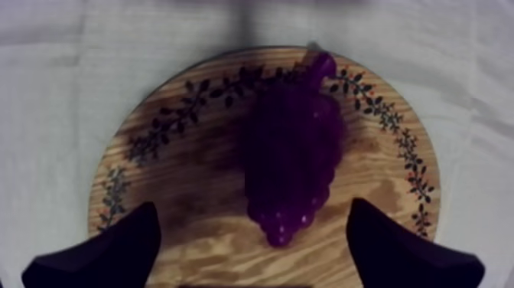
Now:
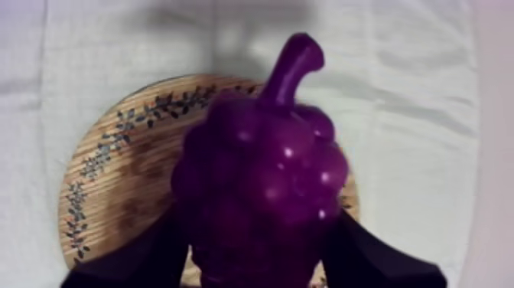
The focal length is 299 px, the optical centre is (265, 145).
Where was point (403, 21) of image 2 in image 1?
[503, 29]
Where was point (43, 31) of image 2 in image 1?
out of view
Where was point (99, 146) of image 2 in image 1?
[154, 123]
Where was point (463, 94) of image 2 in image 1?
out of view
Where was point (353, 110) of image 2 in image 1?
[450, 118]
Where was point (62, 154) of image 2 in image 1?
[101, 128]
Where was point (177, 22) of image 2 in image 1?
out of view
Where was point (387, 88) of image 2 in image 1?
[482, 98]
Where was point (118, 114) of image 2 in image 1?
[186, 85]
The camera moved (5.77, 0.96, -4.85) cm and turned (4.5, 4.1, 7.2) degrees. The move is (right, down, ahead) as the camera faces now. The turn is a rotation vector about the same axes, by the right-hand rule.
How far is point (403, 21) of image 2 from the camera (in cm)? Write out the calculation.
Same point in image 1: (503, 29)
Lens distortion: too large to triangulate
Depth ≈ 29.7 cm
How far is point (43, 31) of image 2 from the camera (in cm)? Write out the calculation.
Same point in image 1: out of view, so can't triangulate
Depth ≈ 20.6 cm
